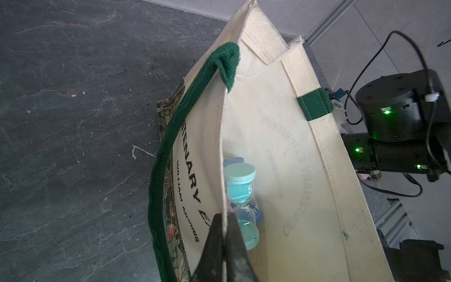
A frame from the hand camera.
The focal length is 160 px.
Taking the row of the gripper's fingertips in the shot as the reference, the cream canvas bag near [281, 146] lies above it.
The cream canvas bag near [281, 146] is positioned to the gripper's right.
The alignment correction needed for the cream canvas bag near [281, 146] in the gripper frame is 9 centimeters to the right and 4 centimeters down.
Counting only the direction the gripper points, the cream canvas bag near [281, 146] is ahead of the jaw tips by 16 centimeters.
